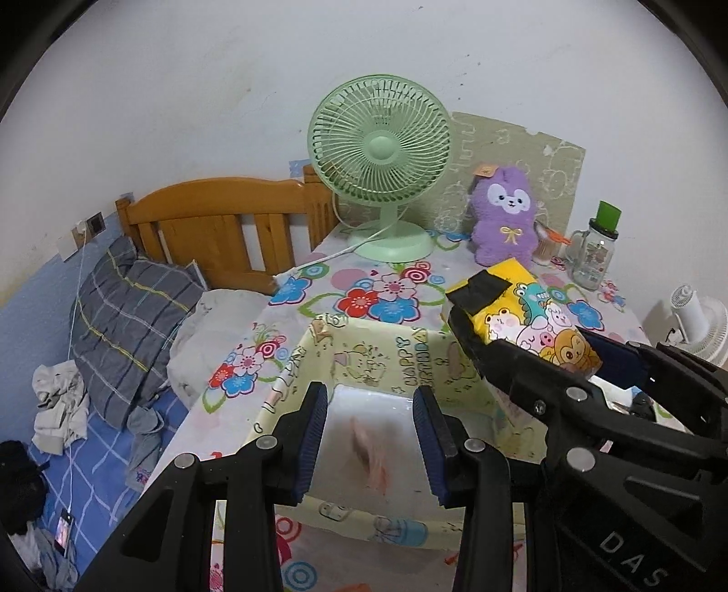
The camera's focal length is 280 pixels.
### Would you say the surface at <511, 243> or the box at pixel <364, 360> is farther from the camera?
surface at <511, 243>

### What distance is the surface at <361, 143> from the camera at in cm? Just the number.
33.3

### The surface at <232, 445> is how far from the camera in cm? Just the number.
23.7

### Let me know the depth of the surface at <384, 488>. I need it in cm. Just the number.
20.9

